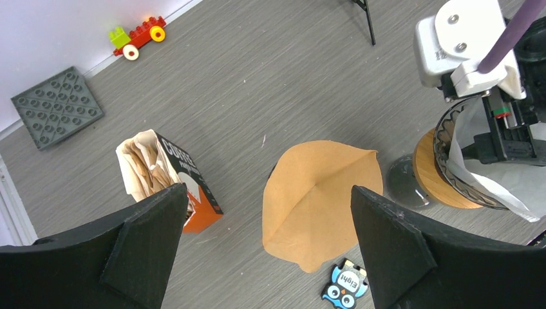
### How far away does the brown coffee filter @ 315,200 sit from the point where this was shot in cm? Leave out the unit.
29.0

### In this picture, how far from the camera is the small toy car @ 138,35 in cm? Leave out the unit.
54.1

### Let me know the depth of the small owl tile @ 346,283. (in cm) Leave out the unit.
40.6

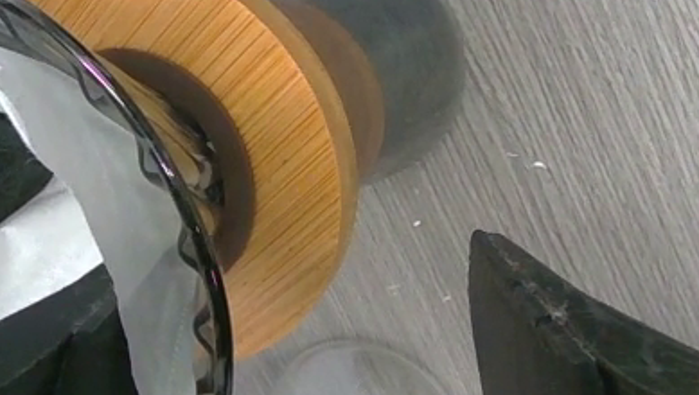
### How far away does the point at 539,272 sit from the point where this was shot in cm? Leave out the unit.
11.8

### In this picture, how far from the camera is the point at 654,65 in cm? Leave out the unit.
26.8

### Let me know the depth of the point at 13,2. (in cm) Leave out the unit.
10.3

